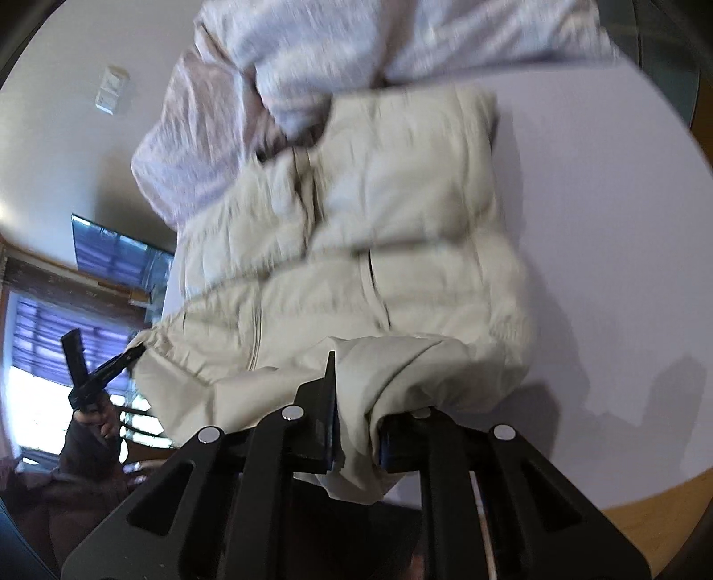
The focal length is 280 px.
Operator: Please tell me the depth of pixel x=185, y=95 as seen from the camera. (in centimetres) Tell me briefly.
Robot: About 34.4 centimeters from the camera.
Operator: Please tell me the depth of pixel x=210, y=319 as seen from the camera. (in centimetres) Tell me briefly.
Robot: About 38.5 centimeters from the camera.
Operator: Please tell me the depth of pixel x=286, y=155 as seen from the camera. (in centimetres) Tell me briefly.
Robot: About 28.2 centimeters from the camera.
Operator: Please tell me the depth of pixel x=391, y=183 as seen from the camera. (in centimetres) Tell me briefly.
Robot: About 20.9 centimeters from the camera.
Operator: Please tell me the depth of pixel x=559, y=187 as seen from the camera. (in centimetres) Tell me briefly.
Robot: About 17.9 centimeters from the camera.
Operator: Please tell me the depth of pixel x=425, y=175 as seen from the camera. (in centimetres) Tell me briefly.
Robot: About 19.6 centimeters from the camera.
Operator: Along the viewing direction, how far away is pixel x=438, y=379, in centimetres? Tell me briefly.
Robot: Somewhere near 8.3 centimeters.
